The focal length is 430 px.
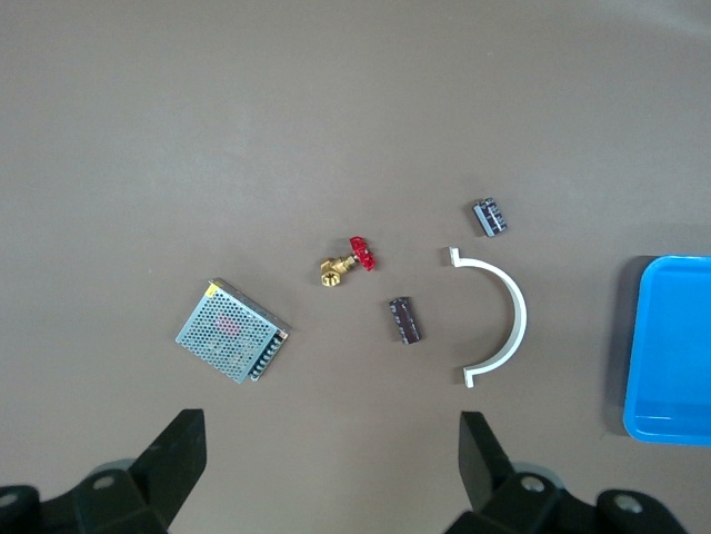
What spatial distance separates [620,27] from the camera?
565 mm

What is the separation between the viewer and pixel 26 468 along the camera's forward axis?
26.19 inches

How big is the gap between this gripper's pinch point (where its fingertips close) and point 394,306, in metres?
0.438

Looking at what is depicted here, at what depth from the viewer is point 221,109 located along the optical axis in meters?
0.592

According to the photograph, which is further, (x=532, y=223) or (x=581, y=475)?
(x=581, y=475)

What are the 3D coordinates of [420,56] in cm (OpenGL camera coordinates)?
(8.3, 29.0, -57.6)

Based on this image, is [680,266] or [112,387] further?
[112,387]

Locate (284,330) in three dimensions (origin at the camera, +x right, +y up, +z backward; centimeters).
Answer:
(-10.5, -8.4, -61.0)

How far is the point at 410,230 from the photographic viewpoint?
0.606 meters

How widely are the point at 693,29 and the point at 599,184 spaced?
22.6 cm

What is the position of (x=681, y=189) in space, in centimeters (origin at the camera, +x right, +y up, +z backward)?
(44.5, 11.3, -58.8)

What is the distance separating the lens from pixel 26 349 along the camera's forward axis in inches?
25.26

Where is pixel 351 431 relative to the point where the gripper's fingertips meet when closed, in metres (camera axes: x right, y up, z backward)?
(-0.001, -0.176, -0.480)

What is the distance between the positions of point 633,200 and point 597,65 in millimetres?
190

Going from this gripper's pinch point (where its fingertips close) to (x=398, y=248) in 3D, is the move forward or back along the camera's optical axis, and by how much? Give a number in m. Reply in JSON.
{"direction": "forward", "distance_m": 0.445}

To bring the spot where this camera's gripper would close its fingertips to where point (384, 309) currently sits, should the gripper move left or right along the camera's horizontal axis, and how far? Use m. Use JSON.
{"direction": "right", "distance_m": 0.048}

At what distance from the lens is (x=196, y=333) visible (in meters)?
0.600

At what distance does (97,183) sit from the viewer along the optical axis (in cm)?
60.8

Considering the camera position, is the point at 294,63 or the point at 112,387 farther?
the point at 112,387

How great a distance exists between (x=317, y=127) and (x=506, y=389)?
46.3cm

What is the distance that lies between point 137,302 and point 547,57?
66.8 centimetres

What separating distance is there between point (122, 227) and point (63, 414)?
0.305m

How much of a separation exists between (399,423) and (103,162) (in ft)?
1.864

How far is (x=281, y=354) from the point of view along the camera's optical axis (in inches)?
24.90

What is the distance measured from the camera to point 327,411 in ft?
2.105
